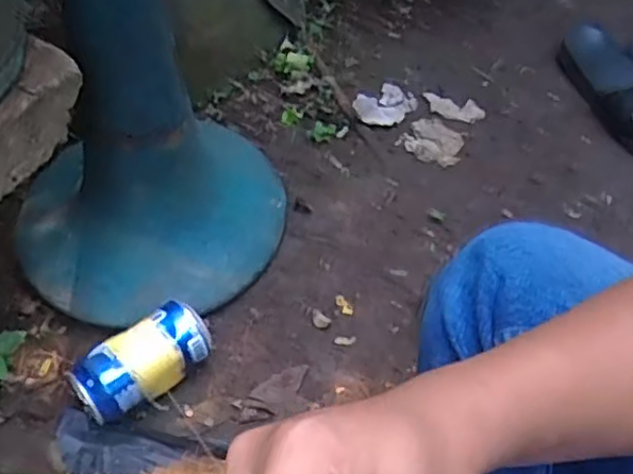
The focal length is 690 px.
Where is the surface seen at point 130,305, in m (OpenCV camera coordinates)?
(-0.180, 0.066, 0.683)

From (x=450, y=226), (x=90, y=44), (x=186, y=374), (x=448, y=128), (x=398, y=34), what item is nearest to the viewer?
(x=90, y=44)

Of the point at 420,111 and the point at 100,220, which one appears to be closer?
the point at 100,220

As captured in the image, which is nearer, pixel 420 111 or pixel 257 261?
pixel 257 261

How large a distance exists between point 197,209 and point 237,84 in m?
0.257

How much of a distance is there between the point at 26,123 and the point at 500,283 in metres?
0.330

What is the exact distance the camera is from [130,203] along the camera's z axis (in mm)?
672

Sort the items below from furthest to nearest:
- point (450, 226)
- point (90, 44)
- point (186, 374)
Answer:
point (450, 226)
point (186, 374)
point (90, 44)

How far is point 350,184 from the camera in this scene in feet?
2.630

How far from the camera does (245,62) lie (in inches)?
34.48

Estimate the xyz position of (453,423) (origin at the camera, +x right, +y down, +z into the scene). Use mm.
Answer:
(52, 71, 263)

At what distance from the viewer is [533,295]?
0.440 m

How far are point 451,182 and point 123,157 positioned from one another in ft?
1.269

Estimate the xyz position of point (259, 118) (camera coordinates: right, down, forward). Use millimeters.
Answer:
(-71, -148, 861)

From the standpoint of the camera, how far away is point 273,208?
29.73 inches

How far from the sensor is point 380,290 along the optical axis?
722mm

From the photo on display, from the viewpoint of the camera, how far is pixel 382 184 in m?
0.809

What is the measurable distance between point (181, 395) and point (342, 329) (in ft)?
0.541

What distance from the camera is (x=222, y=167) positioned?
29.34 inches

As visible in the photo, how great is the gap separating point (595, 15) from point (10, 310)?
0.941 m

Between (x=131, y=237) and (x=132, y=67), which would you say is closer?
(x=132, y=67)

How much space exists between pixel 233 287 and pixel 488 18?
647 millimetres

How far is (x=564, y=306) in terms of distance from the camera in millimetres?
442
